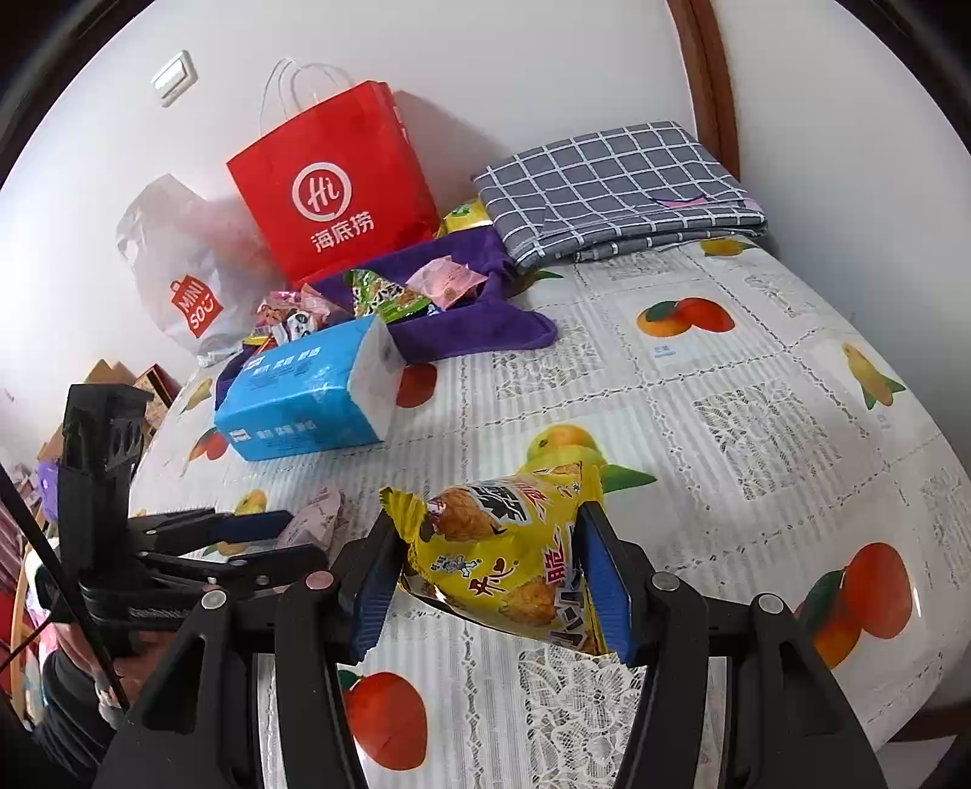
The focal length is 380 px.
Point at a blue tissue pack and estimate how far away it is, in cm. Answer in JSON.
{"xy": [325, 390], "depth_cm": 22.6}
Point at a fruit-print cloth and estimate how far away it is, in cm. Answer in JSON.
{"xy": [774, 464], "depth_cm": 15.9}
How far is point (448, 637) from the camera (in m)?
0.15
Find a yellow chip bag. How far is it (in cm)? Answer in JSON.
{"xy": [490, 549], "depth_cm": 9.3}
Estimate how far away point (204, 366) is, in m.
0.51
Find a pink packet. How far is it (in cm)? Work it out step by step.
Position in the image: (443, 280)
Endpoints: (432, 301), (458, 263)
Apparent size = sqrt((458 - 432)^2 + (301 - 263)^2) = 46 px
True size: about 4.1 cm
Distance = focal length * true size / apparent size = 380 * 4.1 / 46 = 33.9 cm
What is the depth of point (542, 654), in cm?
13.8
